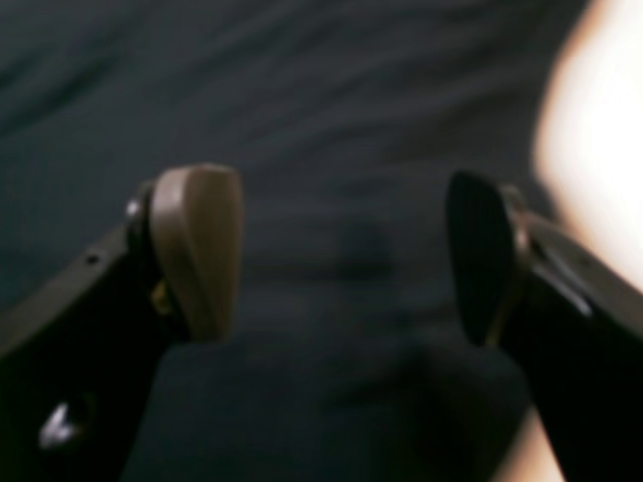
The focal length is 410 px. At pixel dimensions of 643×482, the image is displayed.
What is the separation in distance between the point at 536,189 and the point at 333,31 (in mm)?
138

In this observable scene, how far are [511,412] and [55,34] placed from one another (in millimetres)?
377

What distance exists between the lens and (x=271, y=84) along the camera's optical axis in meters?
0.22

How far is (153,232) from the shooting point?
7.7 cm

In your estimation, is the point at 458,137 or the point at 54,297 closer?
the point at 54,297

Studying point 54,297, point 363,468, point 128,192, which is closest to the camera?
point 54,297

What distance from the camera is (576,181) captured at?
0.505 ft

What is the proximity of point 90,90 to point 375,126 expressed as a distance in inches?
7.83

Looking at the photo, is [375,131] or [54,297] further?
[375,131]

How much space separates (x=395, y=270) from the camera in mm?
166

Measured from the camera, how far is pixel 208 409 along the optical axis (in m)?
0.17

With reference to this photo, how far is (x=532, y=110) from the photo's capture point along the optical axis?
0.17 meters

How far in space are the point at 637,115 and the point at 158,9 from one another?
0.29 meters

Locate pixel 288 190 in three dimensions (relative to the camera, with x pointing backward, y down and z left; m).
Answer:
(-0.195, -0.024, 0.015)

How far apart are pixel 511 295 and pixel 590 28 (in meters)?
0.16

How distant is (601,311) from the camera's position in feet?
0.20

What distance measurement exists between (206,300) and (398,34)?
180 mm

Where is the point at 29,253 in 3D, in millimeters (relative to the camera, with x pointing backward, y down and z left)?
(-239, 7, 164)

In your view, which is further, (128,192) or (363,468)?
(128,192)

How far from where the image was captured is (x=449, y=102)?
18.3 cm

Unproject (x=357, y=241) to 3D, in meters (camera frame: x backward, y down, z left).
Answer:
(-0.175, 0.000, -0.016)

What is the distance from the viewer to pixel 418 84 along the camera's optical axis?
7.53 inches

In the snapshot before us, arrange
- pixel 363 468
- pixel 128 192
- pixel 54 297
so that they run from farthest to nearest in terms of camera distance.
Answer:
pixel 128 192 > pixel 363 468 > pixel 54 297
